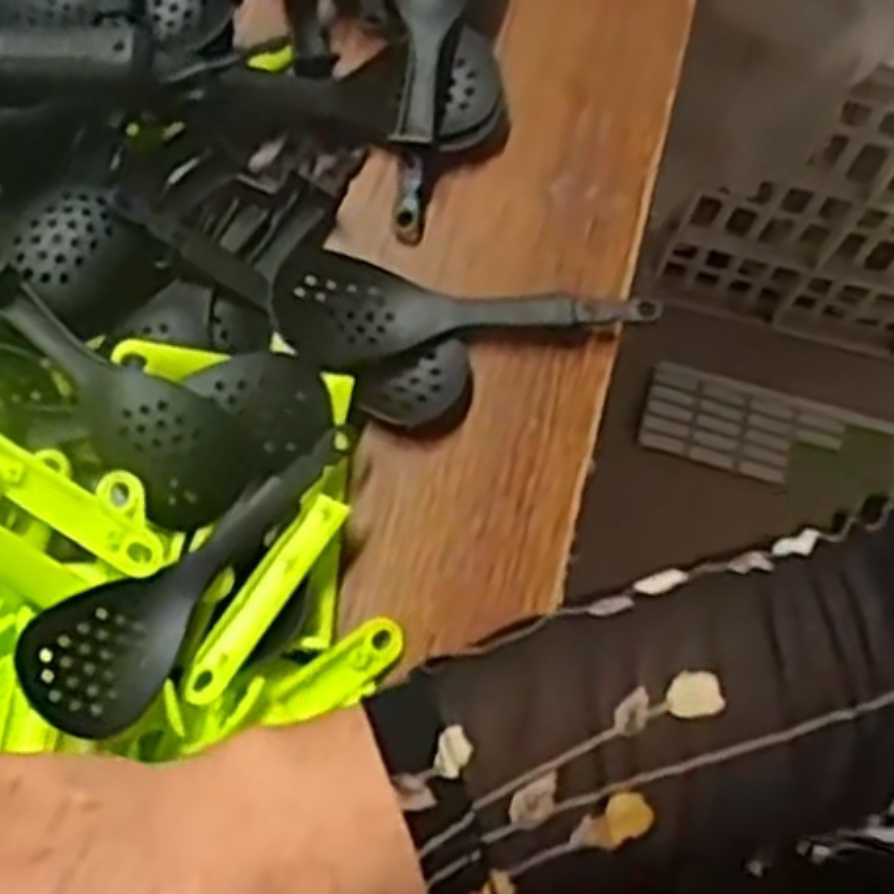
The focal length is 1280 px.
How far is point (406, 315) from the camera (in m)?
0.42
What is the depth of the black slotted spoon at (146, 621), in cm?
38.9
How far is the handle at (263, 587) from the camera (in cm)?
39.8
